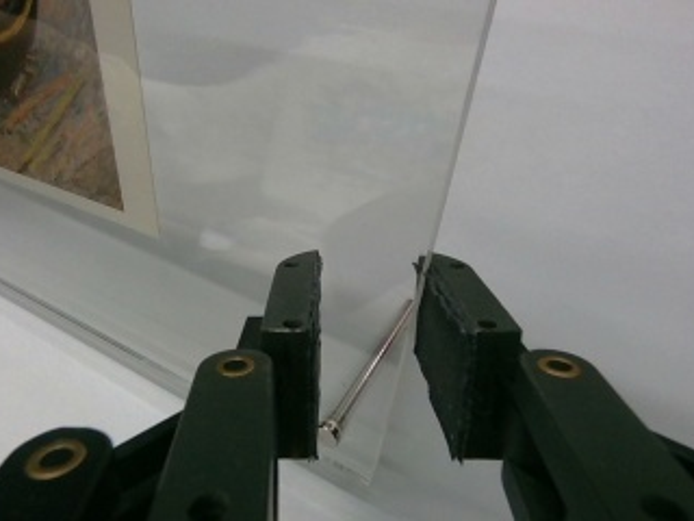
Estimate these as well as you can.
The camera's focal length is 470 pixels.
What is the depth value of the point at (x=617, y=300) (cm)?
17.6cm
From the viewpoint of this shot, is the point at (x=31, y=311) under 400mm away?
yes
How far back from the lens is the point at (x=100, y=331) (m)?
0.182m
